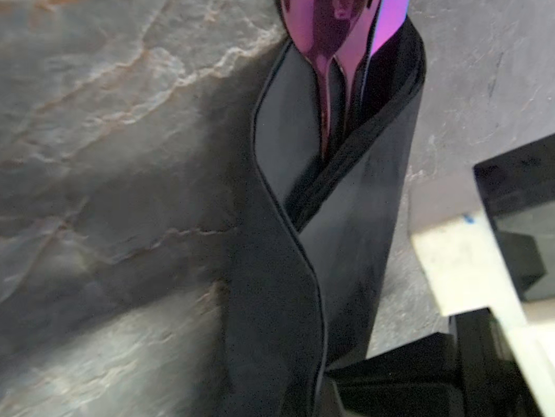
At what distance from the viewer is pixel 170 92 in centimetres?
10.0

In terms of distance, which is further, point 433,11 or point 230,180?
point 433,11

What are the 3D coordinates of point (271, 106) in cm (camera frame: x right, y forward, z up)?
(-0.1, 11.8, 3.2)

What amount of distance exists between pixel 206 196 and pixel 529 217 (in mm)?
89

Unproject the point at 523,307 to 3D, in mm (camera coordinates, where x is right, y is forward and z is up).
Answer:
(63, 86, -23)

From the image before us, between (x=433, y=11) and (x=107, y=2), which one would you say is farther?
(x=433, y=11)

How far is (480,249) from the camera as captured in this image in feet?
0.28

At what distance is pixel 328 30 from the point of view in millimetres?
112

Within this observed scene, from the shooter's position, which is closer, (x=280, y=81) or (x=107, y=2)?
(x=107, y=2)

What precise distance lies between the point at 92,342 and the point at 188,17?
0.09 meters

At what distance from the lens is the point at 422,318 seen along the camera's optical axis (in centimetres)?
26.6

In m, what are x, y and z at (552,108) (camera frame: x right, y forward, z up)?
(0.298, 0.360, 0.101)

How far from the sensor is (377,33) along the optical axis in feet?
0.38

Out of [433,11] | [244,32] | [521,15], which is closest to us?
[244,32]

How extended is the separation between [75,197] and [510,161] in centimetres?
11.2

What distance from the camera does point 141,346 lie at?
116mm

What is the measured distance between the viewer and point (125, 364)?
11.4 cm

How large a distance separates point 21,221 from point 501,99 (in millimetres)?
300

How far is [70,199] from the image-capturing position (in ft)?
0.30

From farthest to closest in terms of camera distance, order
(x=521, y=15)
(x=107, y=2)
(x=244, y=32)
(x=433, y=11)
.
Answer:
(x=521, y=15)
(x=433, y=11)
(x=244, y=32)
(x=107, y=2)

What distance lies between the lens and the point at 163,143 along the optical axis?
103 millimetres

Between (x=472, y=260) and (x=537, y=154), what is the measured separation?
0.098 ft

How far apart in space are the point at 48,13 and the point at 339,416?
0.339ft
